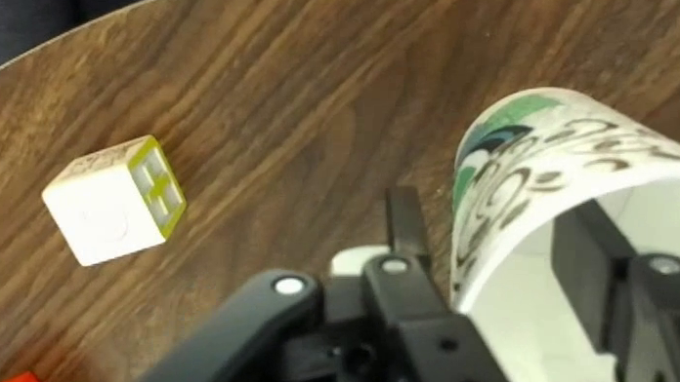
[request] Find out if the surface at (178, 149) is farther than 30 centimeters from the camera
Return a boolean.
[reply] false
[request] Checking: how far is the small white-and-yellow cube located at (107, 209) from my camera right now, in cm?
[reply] Its depth is about 23.2 centimeters.
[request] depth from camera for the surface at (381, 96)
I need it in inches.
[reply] Depth: 9.5 inches.
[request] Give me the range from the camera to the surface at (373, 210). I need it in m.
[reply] It's roughly 0.258 meters from the lens.
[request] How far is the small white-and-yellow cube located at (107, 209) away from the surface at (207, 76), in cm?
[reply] About 5.4 centimeters, straight-line.
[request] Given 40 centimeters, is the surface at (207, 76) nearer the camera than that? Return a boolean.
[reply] true
